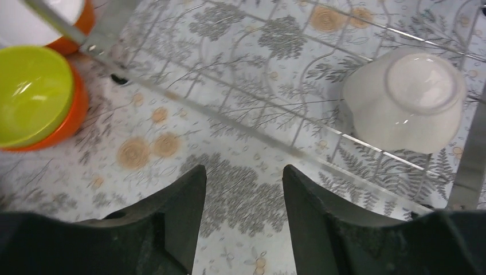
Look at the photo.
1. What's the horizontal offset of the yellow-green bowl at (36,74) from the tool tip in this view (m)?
left by 0.236 metres
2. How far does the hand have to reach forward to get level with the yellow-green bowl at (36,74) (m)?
approximately 0.153 metres
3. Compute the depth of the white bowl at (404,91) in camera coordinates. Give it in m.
approximately 0.190 metres
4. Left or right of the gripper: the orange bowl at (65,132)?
left
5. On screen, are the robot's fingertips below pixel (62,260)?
no
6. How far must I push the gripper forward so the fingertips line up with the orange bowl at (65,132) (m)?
approximately 0.088 metres
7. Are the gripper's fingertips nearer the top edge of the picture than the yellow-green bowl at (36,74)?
no
